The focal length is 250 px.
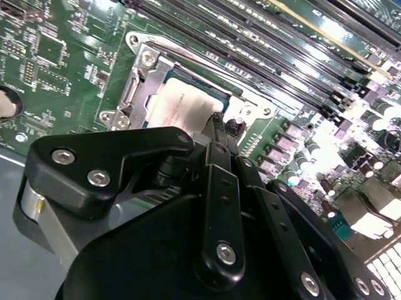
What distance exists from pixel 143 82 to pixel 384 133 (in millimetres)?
163

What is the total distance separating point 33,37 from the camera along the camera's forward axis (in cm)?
14.9

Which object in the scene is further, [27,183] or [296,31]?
[296,31]

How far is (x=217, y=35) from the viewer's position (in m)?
0.141

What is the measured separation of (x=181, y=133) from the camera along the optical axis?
0.385 ft

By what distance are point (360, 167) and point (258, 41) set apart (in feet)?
0.368

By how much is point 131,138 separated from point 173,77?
0.069 meters

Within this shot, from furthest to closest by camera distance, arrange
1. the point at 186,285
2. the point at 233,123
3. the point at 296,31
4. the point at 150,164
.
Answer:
the point at 233,123 → the point at 296,31 → the point at 150,164 → the point at 186,285

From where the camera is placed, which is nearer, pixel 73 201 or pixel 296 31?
pixel 73 201

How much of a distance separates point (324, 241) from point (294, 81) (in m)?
0.097

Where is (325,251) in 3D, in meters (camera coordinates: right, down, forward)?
(0.047, 0.038, 0.091)

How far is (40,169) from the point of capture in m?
0.066

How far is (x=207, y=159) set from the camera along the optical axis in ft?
0.353

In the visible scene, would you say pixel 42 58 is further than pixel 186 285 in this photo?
Yes

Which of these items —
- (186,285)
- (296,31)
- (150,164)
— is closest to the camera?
(186,285)

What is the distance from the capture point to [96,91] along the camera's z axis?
16.3cm

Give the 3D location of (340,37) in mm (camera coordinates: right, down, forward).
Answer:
(80, -64, 140)

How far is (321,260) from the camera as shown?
0.301 ft

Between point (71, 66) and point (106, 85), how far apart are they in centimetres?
2.4

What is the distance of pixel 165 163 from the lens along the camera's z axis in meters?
0.106

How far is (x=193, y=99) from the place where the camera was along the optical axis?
154 mm

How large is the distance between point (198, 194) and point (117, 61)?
0.352ft

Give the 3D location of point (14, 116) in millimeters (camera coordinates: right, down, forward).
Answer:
(-130, -23, 173)
